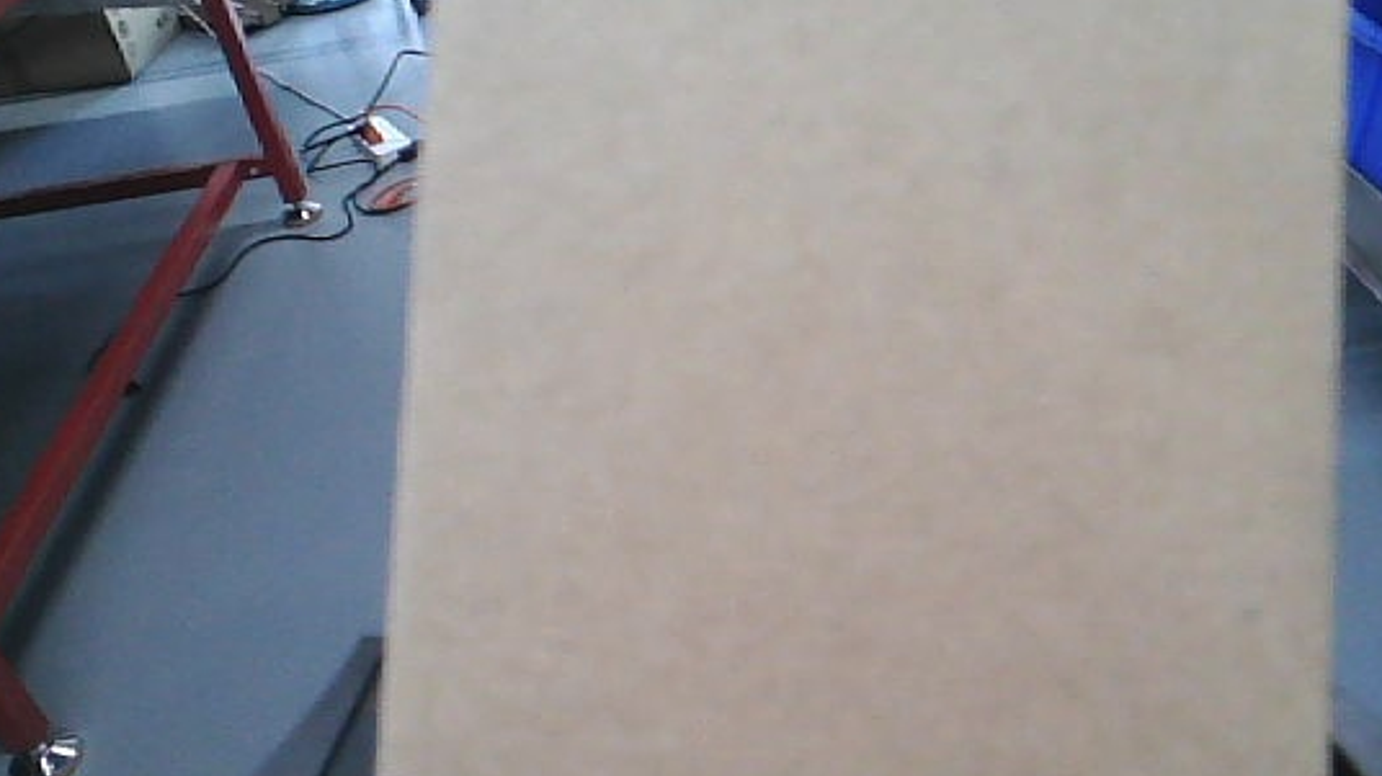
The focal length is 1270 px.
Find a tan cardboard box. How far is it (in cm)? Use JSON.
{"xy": [867, 436], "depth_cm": 7.1}
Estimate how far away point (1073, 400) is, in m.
0.07
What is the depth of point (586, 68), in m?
0.07
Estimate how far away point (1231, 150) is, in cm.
7.1
